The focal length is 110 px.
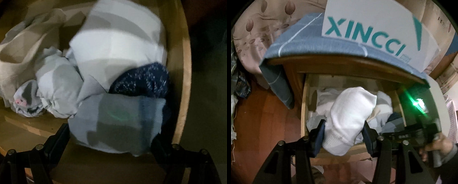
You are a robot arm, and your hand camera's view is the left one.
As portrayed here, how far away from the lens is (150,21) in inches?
4.52

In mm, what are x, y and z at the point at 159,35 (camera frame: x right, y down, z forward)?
(60, -73, 121)

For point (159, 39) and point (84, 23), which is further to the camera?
point (84, 23)

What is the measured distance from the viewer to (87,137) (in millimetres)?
97

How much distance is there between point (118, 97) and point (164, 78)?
0.177ft

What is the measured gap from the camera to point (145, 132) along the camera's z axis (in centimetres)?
9.1

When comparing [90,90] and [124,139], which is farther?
[90,90]

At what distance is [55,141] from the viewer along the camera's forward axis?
3.01 inches

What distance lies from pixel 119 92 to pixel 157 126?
0.051m

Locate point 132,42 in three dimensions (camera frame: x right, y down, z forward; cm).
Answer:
(2.1, -5.3, 11.1)

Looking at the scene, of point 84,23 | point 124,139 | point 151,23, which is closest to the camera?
point 124,139

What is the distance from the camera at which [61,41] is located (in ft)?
0.572

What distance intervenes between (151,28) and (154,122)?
0.110m

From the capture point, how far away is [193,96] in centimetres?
20.8

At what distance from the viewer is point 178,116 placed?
0.100 metres

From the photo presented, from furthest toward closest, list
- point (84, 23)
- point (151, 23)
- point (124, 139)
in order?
point (84, 23) → point (151, 23) → point (124, 139)

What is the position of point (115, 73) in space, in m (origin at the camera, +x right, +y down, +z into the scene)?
(0.002, -0.019, 0.114)

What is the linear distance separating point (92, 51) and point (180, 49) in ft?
0.316

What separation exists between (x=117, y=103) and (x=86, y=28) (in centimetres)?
9.0

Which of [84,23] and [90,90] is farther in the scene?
[84,23]

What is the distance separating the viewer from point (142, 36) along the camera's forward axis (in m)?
0.114

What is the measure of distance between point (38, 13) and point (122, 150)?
1.055ft

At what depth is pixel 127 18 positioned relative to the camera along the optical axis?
0.356 feet
